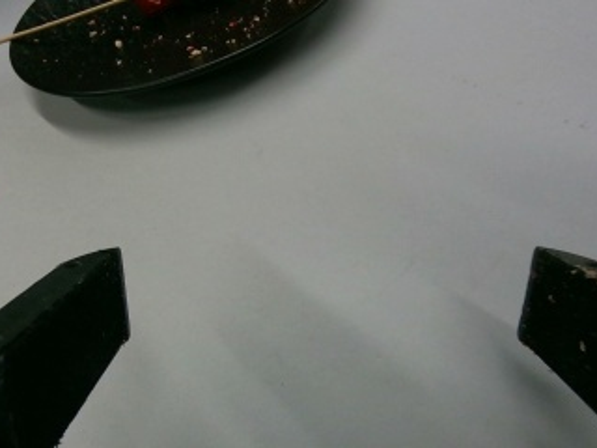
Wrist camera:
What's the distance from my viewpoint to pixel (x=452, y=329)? 11.1 cm from the camera.
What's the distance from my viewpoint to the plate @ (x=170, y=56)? 20.2 cm from the camera.
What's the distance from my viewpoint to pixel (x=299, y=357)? 11.5 cm from the camera.
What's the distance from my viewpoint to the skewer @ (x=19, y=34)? 22.9 cm from the camera.
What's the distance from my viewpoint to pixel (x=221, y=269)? 13.7 cm from the camera.
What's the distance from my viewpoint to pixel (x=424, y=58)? 18.2 cm from the camera.
